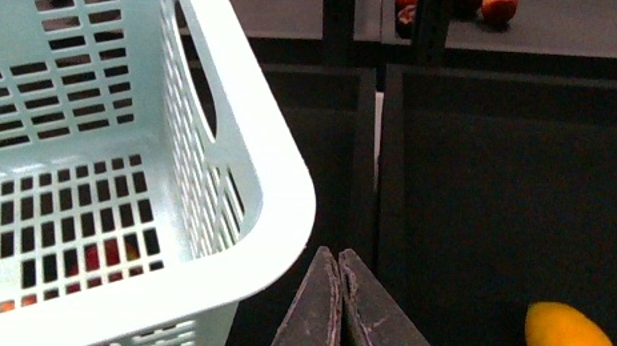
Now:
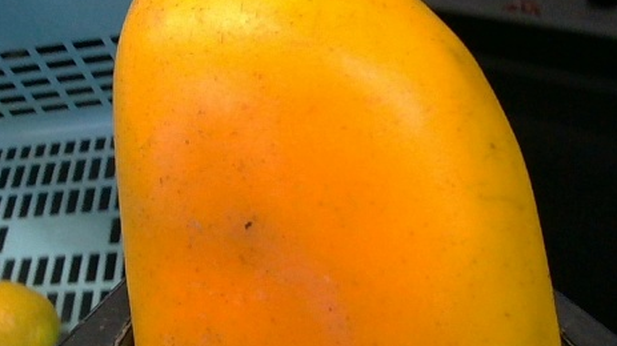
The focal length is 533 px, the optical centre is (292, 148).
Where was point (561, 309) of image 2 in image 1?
on the gripper
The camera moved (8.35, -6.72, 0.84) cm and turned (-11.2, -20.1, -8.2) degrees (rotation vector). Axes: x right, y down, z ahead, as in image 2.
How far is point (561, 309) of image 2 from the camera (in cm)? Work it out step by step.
Same point in image 1: it moves with the camera, so can't triangulate
Estimated depth ≈ 8.0 cm
